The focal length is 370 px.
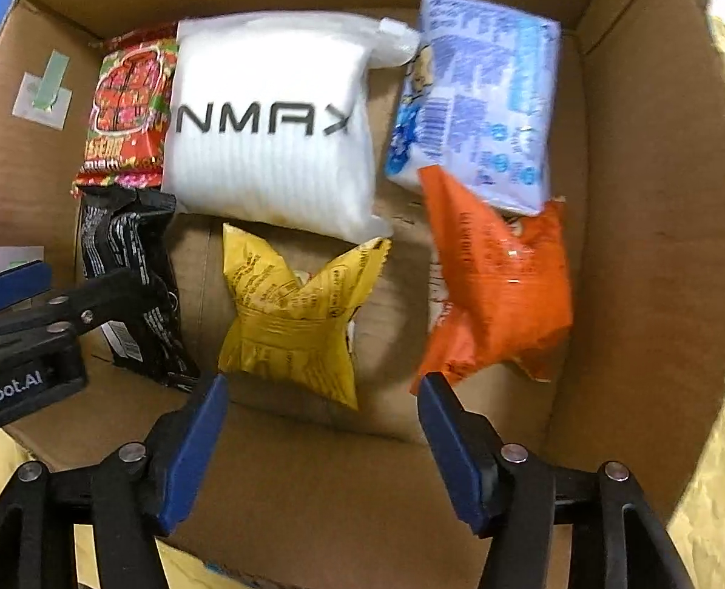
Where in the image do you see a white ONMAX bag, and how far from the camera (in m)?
(270,125), 0.129 m

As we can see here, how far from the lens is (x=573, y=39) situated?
148 mm

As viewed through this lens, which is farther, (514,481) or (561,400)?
(561,400)

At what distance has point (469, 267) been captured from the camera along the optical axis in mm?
118

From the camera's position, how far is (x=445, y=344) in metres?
0.129

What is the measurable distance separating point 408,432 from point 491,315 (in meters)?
0.094

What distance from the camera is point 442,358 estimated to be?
0.422 feet

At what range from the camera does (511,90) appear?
12.1 cm

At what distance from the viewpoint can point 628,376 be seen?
0.375ft

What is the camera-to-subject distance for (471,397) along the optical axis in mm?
176

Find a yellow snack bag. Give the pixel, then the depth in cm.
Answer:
(294,313), 14.0 cm

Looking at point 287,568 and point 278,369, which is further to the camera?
point 278,369

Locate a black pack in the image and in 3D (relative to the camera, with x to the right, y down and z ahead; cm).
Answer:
[130,265], at (-11.3, -1.4, 15.8)

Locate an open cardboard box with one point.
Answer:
(646, 210)

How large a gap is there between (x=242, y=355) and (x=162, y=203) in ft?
0.267

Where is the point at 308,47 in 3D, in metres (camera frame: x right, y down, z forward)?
(-0.019, -0.099, 0.125)

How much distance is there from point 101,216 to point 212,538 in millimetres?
162

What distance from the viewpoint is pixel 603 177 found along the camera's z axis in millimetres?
145

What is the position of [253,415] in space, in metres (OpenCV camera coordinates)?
(-0.058, 0.067, 0.191)

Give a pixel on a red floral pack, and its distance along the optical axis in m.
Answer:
(130, 113), 0.158 m

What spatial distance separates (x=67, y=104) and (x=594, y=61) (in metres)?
0.324

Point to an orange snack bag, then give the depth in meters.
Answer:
(494,289), 0.117 meters

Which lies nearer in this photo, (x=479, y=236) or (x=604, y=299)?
(x=479, y=236)
